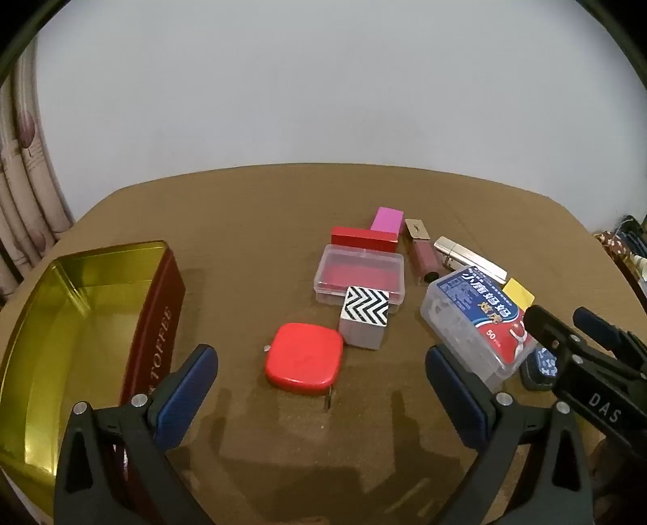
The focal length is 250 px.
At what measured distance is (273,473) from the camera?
0.347ft

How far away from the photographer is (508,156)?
40.2 cm

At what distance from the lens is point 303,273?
0.757 ft

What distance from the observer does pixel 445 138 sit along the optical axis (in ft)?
1.332

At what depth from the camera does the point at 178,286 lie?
196 mm

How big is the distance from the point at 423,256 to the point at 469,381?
0.166 meters

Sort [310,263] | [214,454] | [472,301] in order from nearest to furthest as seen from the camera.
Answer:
1. [214,454]
2. [472,301]
3. [310,263]

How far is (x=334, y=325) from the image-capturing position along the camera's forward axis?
0.611 feet

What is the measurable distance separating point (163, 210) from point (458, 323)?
0.431m

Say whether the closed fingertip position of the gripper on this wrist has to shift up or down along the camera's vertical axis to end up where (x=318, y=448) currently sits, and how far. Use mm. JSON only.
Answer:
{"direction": "down", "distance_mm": 66}

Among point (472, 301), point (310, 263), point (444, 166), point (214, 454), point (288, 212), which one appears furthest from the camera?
point (444, 166)

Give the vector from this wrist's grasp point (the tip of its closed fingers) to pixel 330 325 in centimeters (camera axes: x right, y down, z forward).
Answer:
(0.6, 0.4, 5.6)

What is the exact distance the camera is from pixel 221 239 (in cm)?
27.3

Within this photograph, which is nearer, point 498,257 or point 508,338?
point 508,338

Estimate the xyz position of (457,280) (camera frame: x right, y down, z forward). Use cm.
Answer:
(10.5, 0.5, 17.5)

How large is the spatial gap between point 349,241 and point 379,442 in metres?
0.167

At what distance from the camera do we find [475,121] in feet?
1.215

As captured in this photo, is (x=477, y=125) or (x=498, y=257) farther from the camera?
(x=477, y=125)

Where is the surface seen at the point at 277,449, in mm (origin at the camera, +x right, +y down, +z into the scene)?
(-26, 102, 117)

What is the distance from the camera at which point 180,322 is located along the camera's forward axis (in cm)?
18.4

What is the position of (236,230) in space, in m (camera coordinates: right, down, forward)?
(-0.104, -0.051, 0.286)

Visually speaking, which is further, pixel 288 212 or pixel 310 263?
pixel 288 212

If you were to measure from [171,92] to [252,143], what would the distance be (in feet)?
0.745

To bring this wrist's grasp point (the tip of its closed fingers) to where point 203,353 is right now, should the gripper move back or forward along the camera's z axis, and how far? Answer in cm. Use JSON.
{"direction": "back", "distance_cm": 3.8}

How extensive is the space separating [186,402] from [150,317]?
9.7 cm

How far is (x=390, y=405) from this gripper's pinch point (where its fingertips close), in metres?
0.065

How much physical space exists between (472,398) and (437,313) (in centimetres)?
11.6
